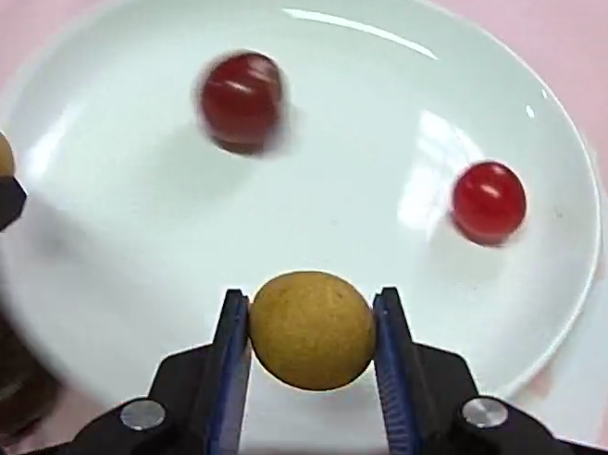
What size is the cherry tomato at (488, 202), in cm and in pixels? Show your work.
True size: about 3.1 cm
Edge pixels: (461, 230), (516, 175)
Size in the image = sqrt((516 - 461)^2 + (230 - 175)^2) = 78 px
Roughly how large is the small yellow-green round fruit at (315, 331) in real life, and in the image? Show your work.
True size: about 2.4 cm
Edge pixels: (250, 331), (374, 331)
Size in the image = 374 - 250 = 124 px
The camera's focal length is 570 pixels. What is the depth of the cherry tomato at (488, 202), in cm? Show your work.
Depth = focal length * true size / size in the image = 570 * 3.1 / 78 = 22.7 cm
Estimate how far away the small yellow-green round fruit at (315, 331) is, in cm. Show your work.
Depth = focal length * true size / size in the image = 570 * 2.4 / 124 = 11.0 cm
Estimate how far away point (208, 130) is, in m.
0.257
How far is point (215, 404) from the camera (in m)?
0.077
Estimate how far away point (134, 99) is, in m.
0.265
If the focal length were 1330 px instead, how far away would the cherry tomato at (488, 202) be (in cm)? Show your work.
Depth = focal length * true size / size in the image = 1330 * 3.1 / 78 = 52.9 cm
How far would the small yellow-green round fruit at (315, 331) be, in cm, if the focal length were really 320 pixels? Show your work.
Depth = focal length * true size / size in the image = 320 * 2.4 / 124 = 6.2 cm
